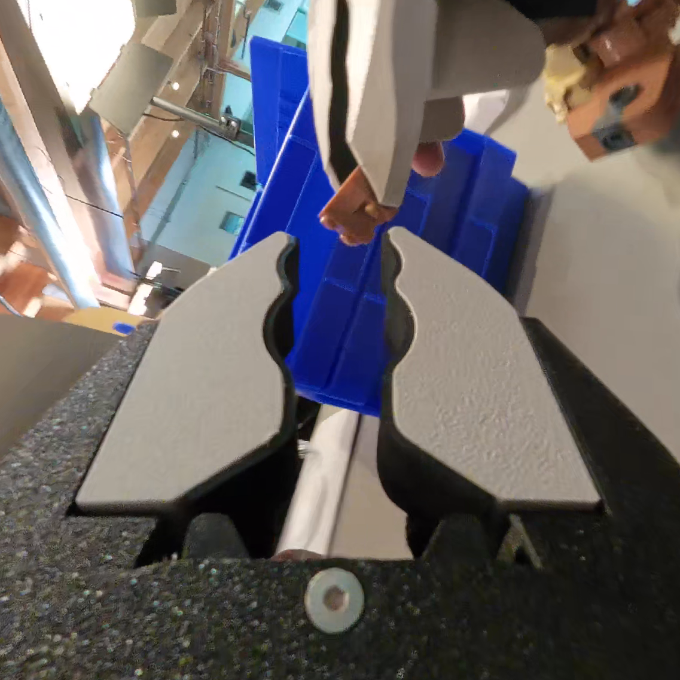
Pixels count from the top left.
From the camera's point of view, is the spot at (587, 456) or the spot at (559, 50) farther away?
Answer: spot at (559, 50)
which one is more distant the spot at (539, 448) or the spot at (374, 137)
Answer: spot at (374, 137)
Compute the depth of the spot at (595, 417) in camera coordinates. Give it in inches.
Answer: 3.0
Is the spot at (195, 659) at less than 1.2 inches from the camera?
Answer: No.
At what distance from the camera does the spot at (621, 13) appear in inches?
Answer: 7.6
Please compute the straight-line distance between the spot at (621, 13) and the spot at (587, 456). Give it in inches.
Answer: 8.7
